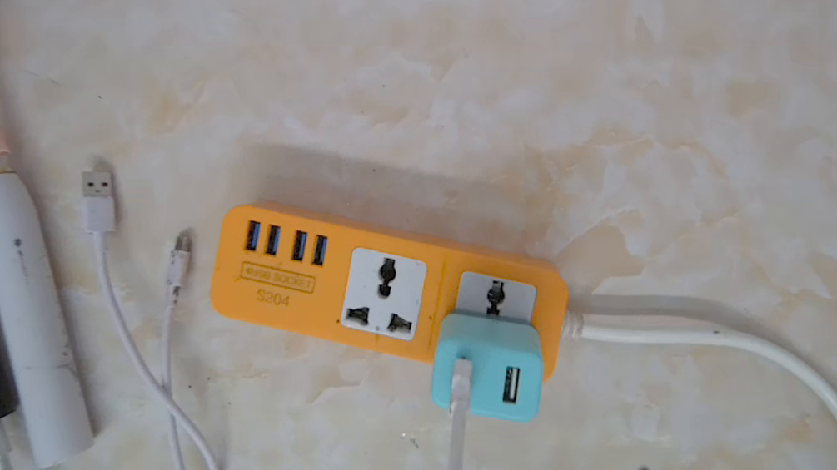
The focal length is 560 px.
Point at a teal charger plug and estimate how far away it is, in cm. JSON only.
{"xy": [502, 352], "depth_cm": 19.8}
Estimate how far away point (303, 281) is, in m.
0.245
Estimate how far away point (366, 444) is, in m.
0.277
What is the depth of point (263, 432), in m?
0.279
